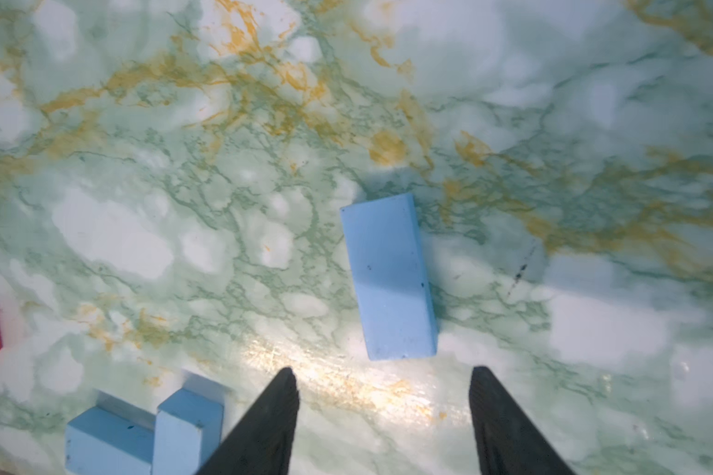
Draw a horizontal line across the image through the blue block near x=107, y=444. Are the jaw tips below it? No.
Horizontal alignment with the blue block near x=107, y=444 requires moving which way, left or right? Left, I think.
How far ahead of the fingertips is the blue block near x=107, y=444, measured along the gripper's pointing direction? About 3.4 cm, forward only.
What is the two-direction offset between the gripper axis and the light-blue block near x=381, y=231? Move 0.1 cm to the right and 2.8 cm up.
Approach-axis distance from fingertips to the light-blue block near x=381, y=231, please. Around 4.0 cm to go.
